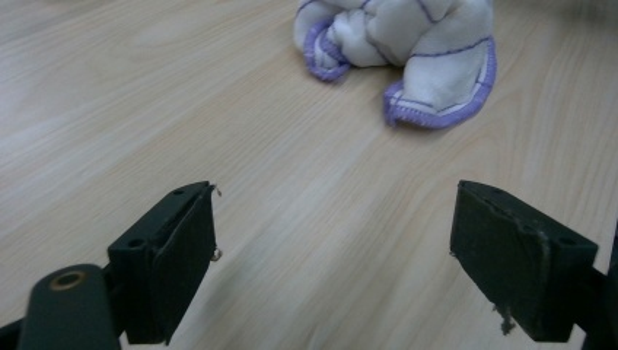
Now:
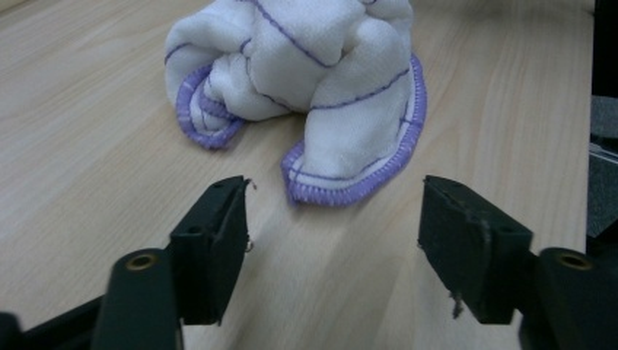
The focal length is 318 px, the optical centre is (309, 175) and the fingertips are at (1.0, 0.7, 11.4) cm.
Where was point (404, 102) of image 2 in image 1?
[479, 67]
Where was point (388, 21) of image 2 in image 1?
out of view
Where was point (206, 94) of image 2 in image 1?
[328, 38]
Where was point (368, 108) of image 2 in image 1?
[455, 61]
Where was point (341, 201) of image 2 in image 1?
[430, 124]
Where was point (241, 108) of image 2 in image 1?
[354, 52]
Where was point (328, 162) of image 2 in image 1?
[424, 92]
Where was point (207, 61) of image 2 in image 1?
[327, 16]
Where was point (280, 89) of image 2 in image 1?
[391, 38]
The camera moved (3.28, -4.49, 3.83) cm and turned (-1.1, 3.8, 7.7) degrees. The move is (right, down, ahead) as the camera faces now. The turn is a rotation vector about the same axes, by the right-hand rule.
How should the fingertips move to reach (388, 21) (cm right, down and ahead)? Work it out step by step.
Match in image 1: out of view, so can't triangulate
Depth: about 12.7 cm
Right of the camera = (x - centre x) * depth / focal length = (388 - 309) * 12.7 / 318 = 3.2 cm
Down from the camera = (y - centre y) * depth / focal length = (21 - 175) * 12.7 / 318 = -6.2 cm
From the fingertips = (right, down, depth) - fingertips = (3.2, -6.2, 12.7) - (1.0, 0.7, 11.4) = (2.2, -6.9, 1.3) cm
Would the fingertips close on that exact spot? no
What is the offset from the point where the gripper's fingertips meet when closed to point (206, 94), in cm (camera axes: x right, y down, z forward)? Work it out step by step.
Match in image 1: (328, 38)
Lens distortion: small
Corrected for the turn = (328, 38) rotated by (1.1, -3.8, -7.7) degrees = (288, 31)
Disparity in x = 288 - 206 = 82 px
Pixels from centre = 288 - 309 = -21 px
Depth = (focal length * move right - pixels from centre * move ahead) / disparity = (318 * 3.28 - (-21) * 3.83) / 82 = (1043.04 - (-80.43)) / 82 = 1123.47 / 82 = 13.7 cm
Right of the camera = (x - centre x) * depth / focal length = (206 - 309) * 13.7 / 318 = -4.4 cm
Down from the camera = (y - centre y) * depth / focal length = (94 - 175) * 13.7 / 318 = -3.5 cm
From the fingertips = (right, down, depth) - fingertips = (-4.4, -3.5, 13.7) - (1.0, 0.7, 11.4) = (-5.4, -4.2, 2.3) cm
Would the fingertips close on that exact spot? no
